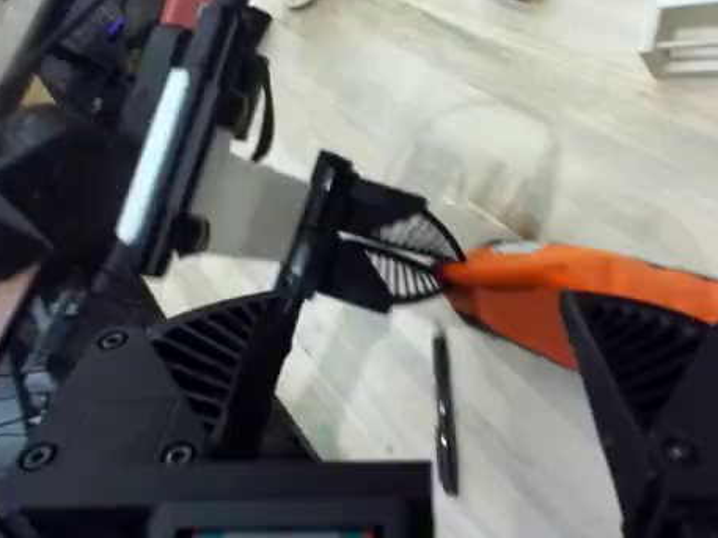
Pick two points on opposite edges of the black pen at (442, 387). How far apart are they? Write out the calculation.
Real span ~ 13.7 cm
Opposite edges: (438, 326), (449, 494)
Apparent span = sqrt((449 - 438)**2 + (494 - 326)**2) = 168 px
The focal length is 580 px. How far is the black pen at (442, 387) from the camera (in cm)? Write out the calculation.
Depth = focal length * real span / apparent span = 580 * 13.7 / 168 = 47.3 cm
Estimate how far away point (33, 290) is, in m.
1.41
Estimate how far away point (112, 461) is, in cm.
10.6
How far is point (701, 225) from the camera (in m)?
0.40
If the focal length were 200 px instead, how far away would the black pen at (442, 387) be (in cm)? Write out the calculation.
Depth = focal length * real span / apparent span = 200 * 13.7 / 168 = 16.3 cm
